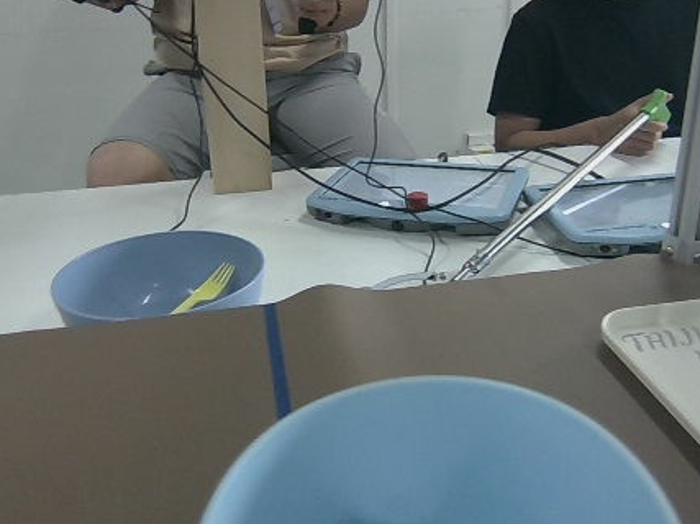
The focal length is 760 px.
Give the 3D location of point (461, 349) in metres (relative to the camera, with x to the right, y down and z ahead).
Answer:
(0.083, 0.065, 0.568)

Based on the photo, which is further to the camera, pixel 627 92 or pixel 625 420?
pixel 627 92

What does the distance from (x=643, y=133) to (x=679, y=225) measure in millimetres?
635

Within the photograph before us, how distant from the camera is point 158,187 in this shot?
124.6 centimetres

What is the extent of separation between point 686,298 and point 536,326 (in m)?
0.133

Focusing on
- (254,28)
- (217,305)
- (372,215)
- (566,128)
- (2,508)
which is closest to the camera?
(2,508)

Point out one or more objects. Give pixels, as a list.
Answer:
- cup (445,492)

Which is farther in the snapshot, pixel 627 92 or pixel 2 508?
pixel 627 92

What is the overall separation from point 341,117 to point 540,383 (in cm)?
101.6

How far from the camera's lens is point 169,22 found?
1.584 m

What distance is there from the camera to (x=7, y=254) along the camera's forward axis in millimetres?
1020

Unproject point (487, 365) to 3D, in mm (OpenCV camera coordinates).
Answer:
(99, 74, 546)

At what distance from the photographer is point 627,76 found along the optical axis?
149.8 centimetres

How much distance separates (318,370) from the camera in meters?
0.551

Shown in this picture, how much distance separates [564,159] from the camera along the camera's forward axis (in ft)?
4.134

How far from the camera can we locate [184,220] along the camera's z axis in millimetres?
1111

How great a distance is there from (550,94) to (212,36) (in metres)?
0.728

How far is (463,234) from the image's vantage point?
1008mm
